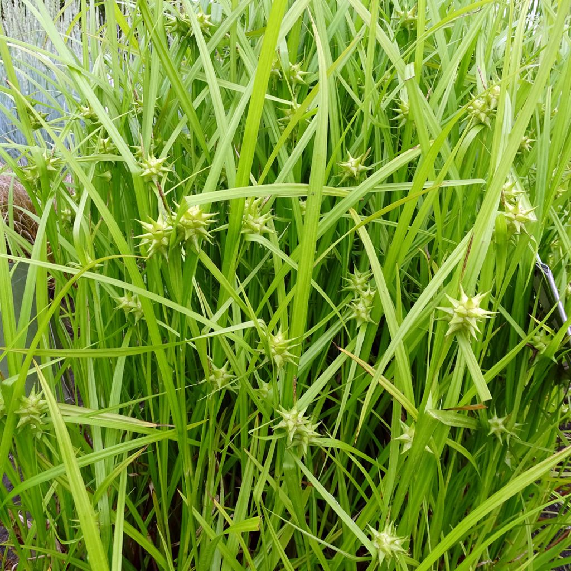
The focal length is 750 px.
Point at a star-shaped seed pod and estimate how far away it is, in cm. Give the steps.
Pixel: (466, 313)
Edge pixels: (446, 332), (486, 294)
Size in the image = √((486 − 446)² + (332 − 294)²) = 55 px
Actual size ≈ 2.9 cm
Depth = focal length × actual size / size in the image = 750 × 2.9 / 55 = 39.5 cm
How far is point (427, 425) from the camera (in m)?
0.426
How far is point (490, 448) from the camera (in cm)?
51.3
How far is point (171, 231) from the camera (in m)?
0.399
